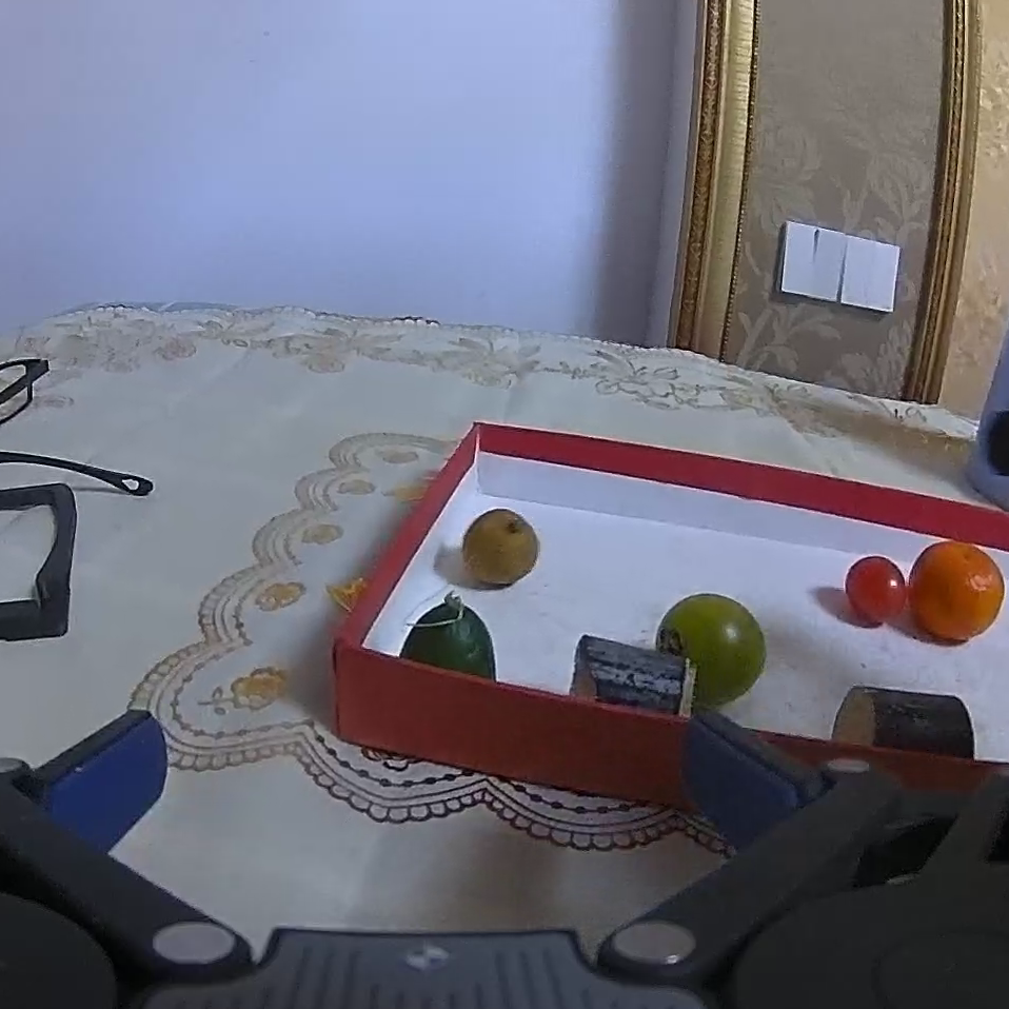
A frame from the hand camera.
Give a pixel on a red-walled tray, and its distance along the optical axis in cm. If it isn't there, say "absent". x=512, y=715, 19.2 centimeters
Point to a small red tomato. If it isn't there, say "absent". x=875, y=591
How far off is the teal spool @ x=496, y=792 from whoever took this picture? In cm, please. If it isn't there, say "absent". absent
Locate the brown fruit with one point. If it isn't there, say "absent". x=498, y=547
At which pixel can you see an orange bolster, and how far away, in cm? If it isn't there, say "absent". absent
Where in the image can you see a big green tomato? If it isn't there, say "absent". x=714, y=649
